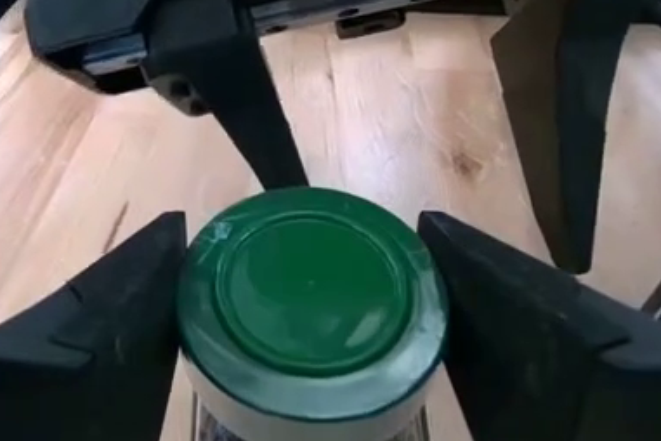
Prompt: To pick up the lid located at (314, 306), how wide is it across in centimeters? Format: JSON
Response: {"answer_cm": 4.1}

